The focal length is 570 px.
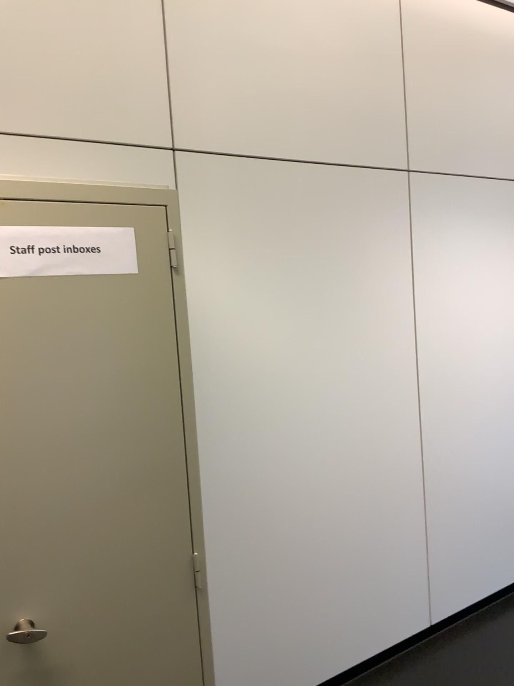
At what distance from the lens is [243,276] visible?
6.82ft

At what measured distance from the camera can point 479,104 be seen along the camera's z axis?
278 centimetres

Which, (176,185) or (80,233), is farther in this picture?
(176,185)

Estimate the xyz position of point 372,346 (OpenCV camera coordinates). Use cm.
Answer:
(50, 4, 243)

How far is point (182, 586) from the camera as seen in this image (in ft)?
4.65

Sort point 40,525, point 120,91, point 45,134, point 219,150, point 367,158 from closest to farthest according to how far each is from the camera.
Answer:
point 40,525, point 45,134, point 120,91, point 219,150, point 367,158

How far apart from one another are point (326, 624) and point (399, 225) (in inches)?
67.1

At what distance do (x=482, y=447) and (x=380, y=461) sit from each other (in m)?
0.68

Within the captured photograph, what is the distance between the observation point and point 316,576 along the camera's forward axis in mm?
2281

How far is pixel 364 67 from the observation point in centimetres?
237

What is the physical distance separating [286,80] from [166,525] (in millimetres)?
1661

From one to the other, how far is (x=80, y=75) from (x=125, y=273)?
81 cm

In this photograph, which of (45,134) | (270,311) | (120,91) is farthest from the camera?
(270,311)

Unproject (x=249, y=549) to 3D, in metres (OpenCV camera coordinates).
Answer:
(-0.03, 0.79, 2.11)

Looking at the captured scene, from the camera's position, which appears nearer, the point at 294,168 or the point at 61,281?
the point at 61,281

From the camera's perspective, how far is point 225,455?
2.05 metres

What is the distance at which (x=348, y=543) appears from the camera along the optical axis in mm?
2373

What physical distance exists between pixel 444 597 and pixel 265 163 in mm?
2156

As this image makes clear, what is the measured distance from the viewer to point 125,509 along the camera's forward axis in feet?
4.35

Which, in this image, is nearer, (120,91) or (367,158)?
(120,91)

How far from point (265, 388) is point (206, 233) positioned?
24.1 inches

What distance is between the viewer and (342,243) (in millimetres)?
2332

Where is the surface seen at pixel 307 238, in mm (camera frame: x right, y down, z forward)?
(204, -381, 2236)
